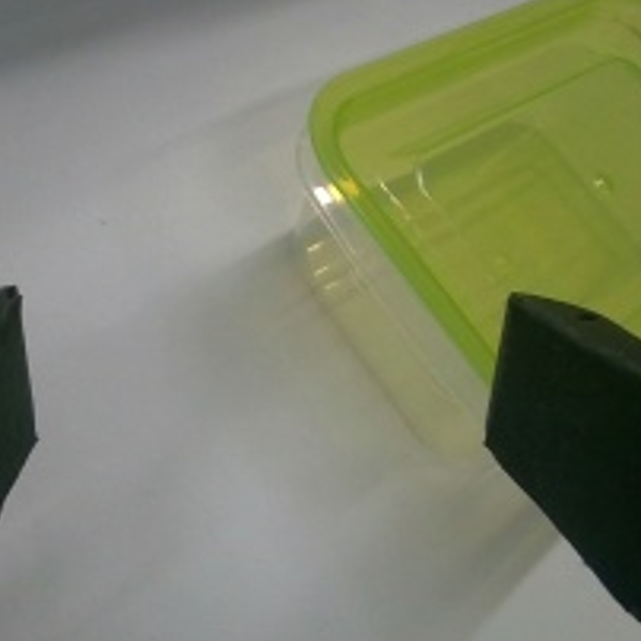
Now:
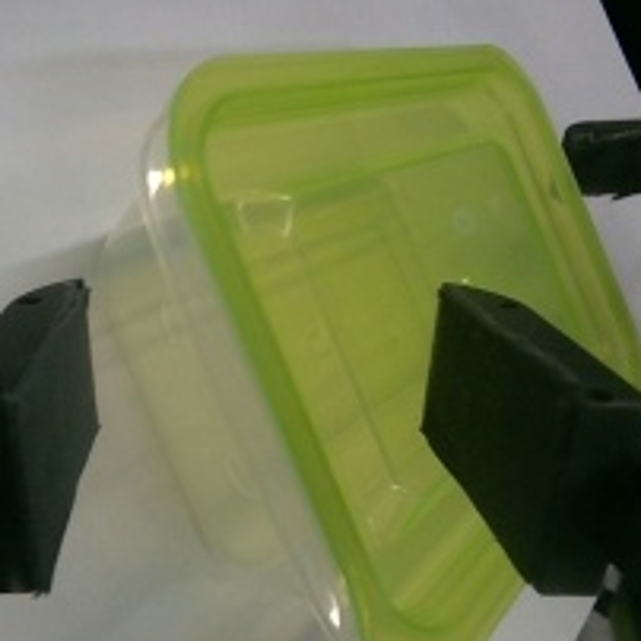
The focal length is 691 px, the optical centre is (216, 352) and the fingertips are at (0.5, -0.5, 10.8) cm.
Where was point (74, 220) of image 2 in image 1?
[270, 222]
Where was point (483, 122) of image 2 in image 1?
[609, 42]
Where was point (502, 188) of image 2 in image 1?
out of view
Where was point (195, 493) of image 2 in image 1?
[402, 402]
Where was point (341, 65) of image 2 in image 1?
[444, 46]
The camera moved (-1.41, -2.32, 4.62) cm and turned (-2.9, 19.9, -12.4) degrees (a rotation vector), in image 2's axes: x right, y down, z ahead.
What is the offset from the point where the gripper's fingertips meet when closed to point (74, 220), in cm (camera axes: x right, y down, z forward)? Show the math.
In image 1: (270, 222)
Lens distortion: small
With the camera's turn undone = (270, 222) rotated by (2.9, -19.9, 12.4) degrees = (59, 170)
Disparity in y = 170 - 220 = -50 px
Pixels from centre = 170 - 352 = -182 px
Depth = (focal length * move down - pixels from centre * move ahead) / disparity = (691 * (-2.32) - (-182) * 4.62) / (-50) = (-1603.12 - (-840.84)) / (-50) = -762.28 / (-50) = 15.2 cm
Right of the camera = (x - centre x) * depth / focal length = (74 - 216) * 15.2 / 691 = -3.1 cm
Down from the camera = (y - centre y) * depth / focal length = (220 - 352) * 15.2 / 691 = -2.9 cm
From the fingertips = (right, down, depth) - fingertips = (-3.1, -2.9, 15.2) - (0.5, -0.5, 10.8) = (-3.6, -2.4, 4.4) cm
Would the fingertips close on that exact spot? no
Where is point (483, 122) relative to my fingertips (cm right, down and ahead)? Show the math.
In image 1: (609, 42)
Lens distortion: small
With the camera's turn undone = (609, 42) rotated by (2.9, -19.9, 12.4) degrees = (392, 101)
Disparity in x = 392 - 483 = -91 px
Pixels from centre = 392 - 216 = 176 px
Depth = (focal length * move right - pixels from centre * move ahead) / disparity = (691 * (-1.41) - 176 * 4.62) / (-91) = (-974.31 - 813.12) / (-91) = -1787.43 / (-91) = 19.6 cm
Right of the camera = (x - centre x) * depth / focal length = (483 - 216) * 19.6 / 691 = 7.6 cm
Down from the camera = (y - centre y) * depth / focal length = (122 - 352) * 19.6 / 691 = -6.5 cm
From the fingertips = (right, down, depth) - fingertips = (7.6, -6.5, 19.6) - (0.5, -0.5, 10.8) = (7.1, -6.0, 8.8) cm
Would the fingertips close on that exact spot? no
